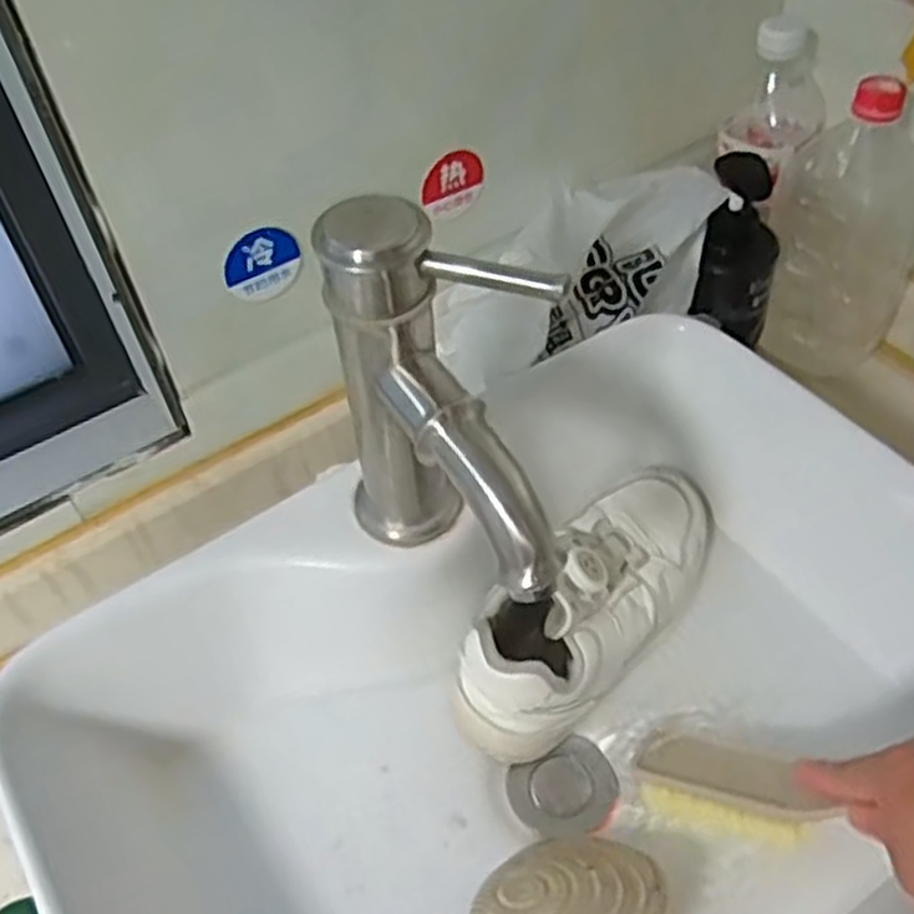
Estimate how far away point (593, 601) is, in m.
0.515
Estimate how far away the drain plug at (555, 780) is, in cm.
51.6
